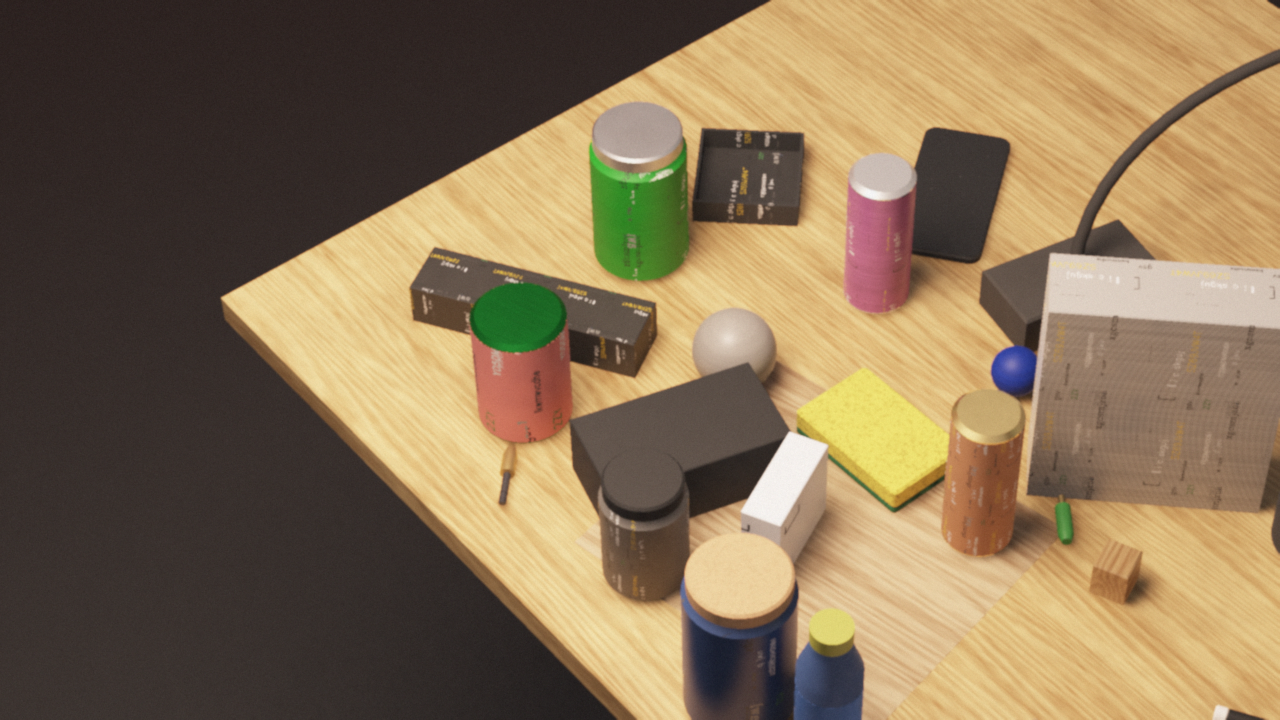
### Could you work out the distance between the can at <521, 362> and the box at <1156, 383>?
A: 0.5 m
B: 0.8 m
A

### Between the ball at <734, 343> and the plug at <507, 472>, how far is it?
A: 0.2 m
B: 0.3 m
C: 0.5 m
A

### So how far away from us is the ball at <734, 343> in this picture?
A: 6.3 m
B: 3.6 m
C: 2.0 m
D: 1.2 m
C

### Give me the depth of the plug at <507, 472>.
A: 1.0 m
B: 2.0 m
B

